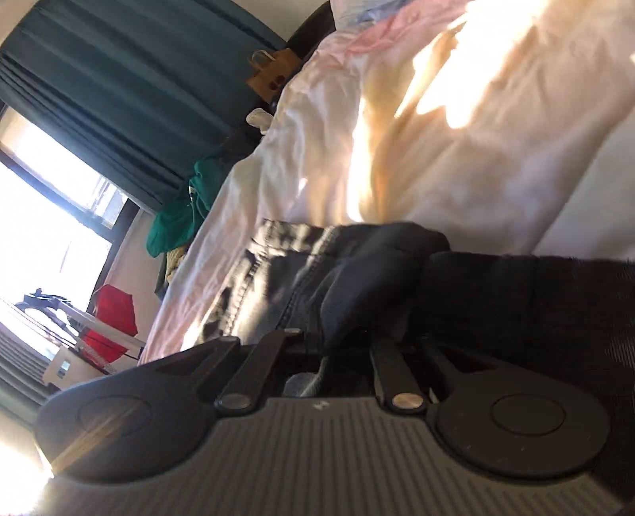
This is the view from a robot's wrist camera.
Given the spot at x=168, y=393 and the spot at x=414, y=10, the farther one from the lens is the spot at x=414, y=10.
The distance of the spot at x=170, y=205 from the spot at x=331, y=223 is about 133 cm.
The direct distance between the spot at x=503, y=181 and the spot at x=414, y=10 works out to 41 cm.
